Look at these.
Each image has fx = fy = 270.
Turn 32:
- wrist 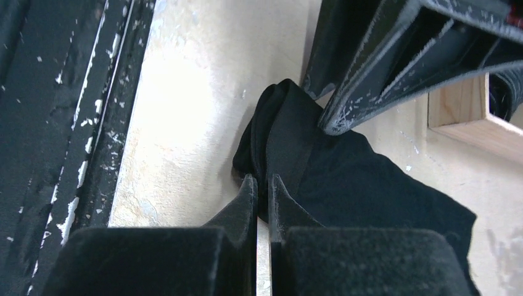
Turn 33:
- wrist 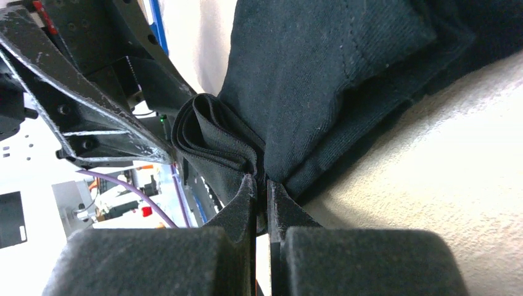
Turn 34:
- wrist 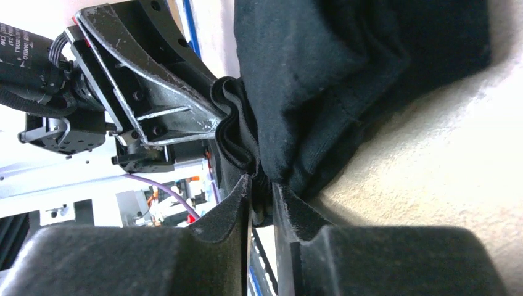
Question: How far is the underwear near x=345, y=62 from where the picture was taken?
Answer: 2.7 inches

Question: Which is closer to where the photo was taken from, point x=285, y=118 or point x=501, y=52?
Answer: Point x=501, y=52

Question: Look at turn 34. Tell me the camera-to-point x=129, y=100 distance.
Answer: 7.7 inches

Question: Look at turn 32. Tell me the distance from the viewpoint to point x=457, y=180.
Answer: 10.9 inches

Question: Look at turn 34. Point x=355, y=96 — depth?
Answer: 2.9 inches

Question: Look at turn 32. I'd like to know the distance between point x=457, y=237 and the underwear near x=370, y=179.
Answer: 4.7 inches

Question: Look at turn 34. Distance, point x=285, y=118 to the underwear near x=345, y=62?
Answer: 1.5 inches

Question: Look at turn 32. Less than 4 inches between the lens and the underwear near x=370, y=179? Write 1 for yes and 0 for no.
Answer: 0

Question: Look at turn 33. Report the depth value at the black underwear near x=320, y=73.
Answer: 3.5 inches

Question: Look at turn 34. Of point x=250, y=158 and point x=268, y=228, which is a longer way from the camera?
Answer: Point x=268, y=228

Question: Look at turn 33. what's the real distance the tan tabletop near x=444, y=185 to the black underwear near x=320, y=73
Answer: 2.0 inches

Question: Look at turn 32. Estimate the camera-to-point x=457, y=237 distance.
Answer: 9.7 inches

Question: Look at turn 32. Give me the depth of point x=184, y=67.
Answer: 6.5 inches

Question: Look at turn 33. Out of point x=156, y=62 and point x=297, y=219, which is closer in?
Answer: Point x=297, y=219

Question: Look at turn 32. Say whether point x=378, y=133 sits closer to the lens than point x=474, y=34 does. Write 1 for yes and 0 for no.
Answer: 0

